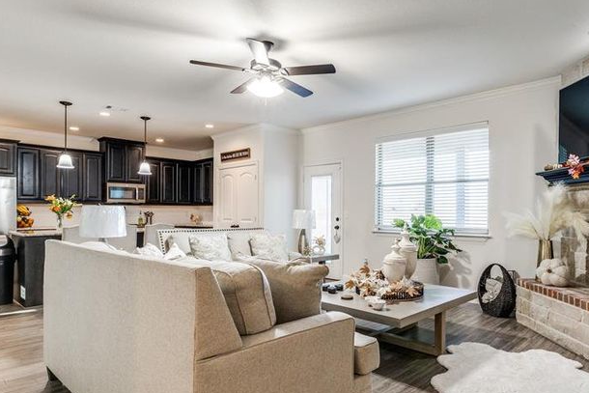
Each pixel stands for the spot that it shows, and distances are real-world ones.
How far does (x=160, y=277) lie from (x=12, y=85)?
14.8 feet

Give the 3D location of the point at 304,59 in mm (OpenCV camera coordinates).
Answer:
(121, -1333, 3774)

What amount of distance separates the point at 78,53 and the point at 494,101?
4.50 m

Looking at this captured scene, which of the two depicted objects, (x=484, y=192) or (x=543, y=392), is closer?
(x=543, y=392)

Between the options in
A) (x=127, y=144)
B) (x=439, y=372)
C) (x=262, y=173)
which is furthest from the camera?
(x=127, y=144)

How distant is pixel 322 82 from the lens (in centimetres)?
442

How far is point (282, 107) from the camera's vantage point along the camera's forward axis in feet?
18.3

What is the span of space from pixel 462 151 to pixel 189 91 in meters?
3.55

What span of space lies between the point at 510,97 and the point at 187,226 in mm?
6802

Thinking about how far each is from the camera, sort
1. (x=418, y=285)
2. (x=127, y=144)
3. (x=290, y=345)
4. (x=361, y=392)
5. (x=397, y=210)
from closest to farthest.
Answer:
1. (x=290, y=345)
2. (x=361, y=392)
3. (x=418, y=285)
4. (x=397, y=210)
5. (x=127, y=144)

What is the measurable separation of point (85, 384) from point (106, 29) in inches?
104

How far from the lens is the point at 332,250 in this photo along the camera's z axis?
6420mm

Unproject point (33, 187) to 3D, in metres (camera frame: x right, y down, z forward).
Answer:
(-4.46, -0.13, 7.15)

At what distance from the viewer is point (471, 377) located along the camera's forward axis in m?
2.52

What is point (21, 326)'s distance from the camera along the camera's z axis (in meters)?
4.23

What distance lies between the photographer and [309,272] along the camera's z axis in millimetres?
1908

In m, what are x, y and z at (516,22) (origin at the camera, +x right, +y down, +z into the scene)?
(1.75, -1.36, 2.85)

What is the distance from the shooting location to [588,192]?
3399mm

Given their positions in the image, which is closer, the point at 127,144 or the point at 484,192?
the point at 484,192

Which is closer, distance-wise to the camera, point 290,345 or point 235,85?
point 290,345

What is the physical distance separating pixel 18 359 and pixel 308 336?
9.38ft

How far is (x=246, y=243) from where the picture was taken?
4968mm

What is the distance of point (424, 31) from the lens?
10.1 ft
